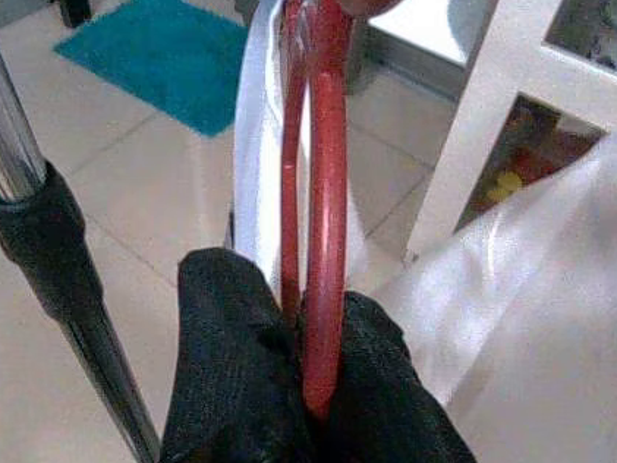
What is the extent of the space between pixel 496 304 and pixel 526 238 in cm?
3.0

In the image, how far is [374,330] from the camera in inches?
2.90

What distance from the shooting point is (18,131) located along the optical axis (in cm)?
17.2

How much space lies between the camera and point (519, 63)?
71.0 centimetres

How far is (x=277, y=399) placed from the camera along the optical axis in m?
0.061

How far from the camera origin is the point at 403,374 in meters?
0.068

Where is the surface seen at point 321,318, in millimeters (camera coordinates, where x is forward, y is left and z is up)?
(63, -1, -9)

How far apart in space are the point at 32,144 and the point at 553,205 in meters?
0.196

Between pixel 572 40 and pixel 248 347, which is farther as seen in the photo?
pixel 572 40

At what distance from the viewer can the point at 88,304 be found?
9.40 inches

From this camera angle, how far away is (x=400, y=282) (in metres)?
0.306

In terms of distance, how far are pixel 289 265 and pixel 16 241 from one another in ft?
0.443

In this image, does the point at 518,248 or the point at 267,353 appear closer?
the point at 267,353

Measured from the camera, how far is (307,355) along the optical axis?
6.4 cm

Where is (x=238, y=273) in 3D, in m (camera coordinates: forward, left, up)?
(0.082, 0.010, -0.006)

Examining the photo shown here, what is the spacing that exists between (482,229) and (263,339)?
22.1 centimetres
